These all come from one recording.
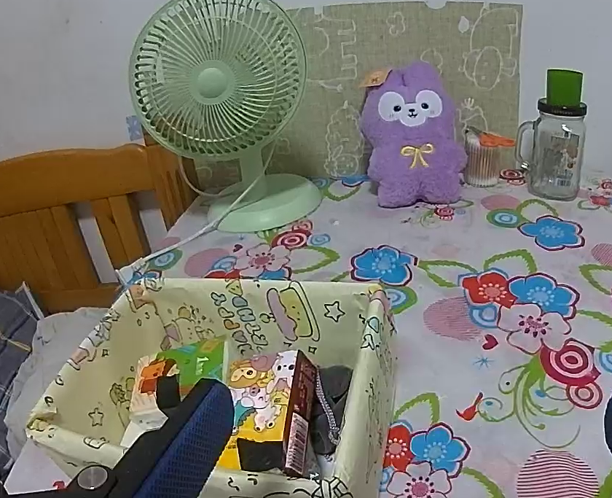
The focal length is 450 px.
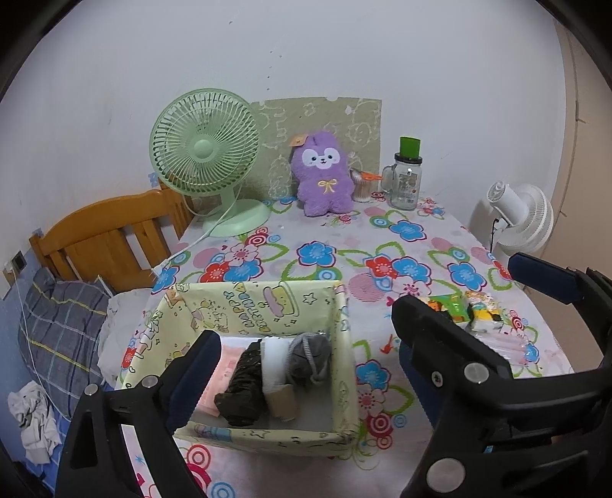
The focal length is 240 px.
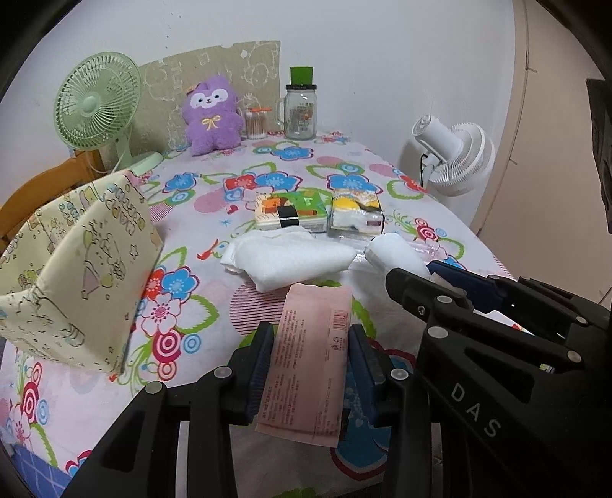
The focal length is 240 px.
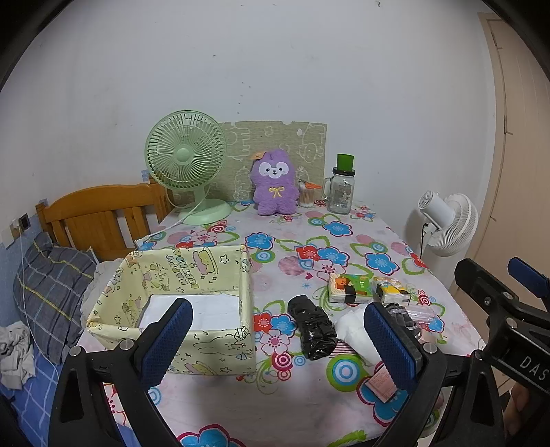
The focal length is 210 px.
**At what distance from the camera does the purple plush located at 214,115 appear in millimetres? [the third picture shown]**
Maybe 416 millimeters.

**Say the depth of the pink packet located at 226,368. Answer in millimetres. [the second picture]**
243 millimeters from the camera.

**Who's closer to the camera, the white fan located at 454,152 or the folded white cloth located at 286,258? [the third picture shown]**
The folded white cloth, it seems.

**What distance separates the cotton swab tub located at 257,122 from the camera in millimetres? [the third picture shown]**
Depth: 494 millimeters.

